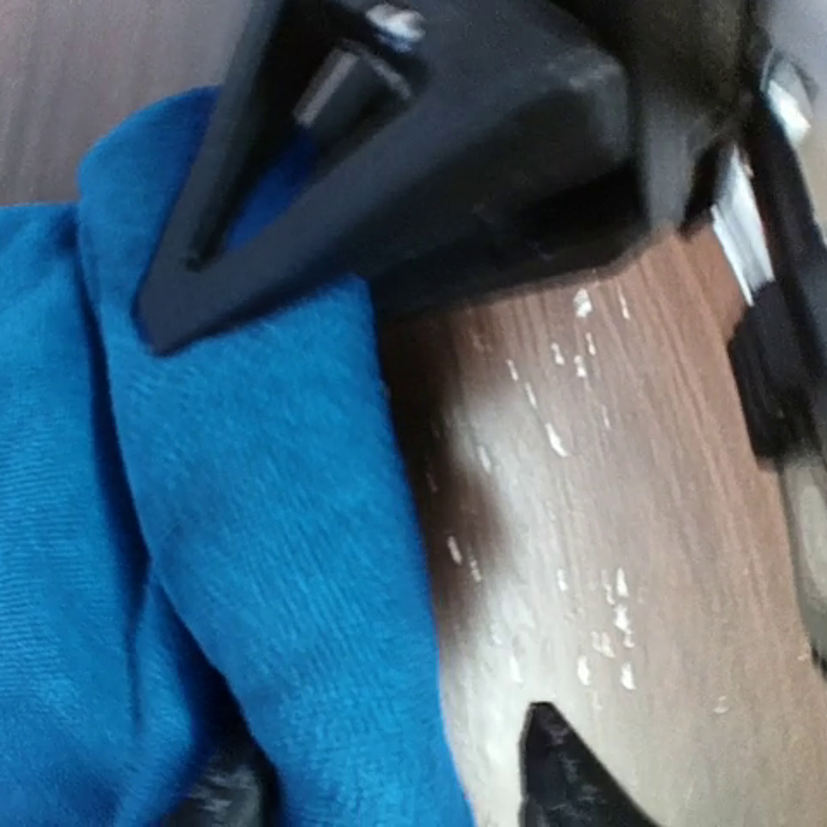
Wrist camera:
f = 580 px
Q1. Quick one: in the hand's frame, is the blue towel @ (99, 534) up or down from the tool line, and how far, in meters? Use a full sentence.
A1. The up/down offset of the blue towel @ (99, 534) from the tool axis, in the tool frame, is 0.031 m up.

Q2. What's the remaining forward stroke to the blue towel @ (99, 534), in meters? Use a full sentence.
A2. The gripper's remaining advance to be level with the blue towel @ (99, 534) is 0.013 m.

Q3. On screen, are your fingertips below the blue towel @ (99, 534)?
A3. Yes.

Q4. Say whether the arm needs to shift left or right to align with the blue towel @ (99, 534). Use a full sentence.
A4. To reach the blue towel @ (99, 534), the hand has to go left.

